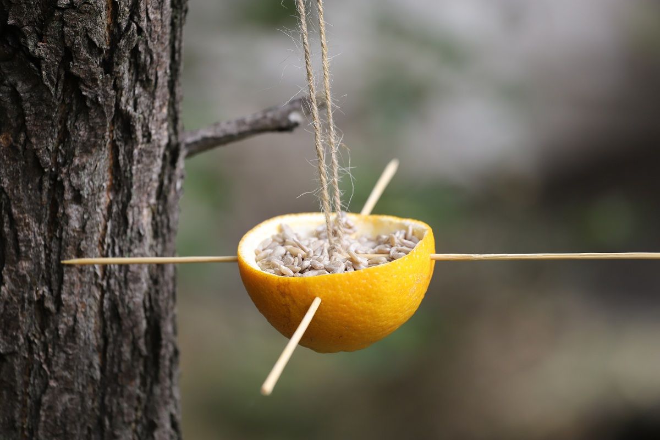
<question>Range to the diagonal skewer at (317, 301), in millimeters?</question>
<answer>It's roughly 332 mm from the lens.</answer>
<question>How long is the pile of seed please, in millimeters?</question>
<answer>That's around 69 mm.</answer>
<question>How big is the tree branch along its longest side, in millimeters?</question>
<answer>That's around 73 mm.</answer>
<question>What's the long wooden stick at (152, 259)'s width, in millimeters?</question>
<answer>3 mm, roughly.</answer>
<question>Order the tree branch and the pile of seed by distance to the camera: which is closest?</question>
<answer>Should be the pile of seed.</answer>
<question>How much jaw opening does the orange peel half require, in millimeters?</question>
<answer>Close to 71 mm.</answer>
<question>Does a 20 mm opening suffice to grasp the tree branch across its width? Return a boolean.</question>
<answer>True</answer>
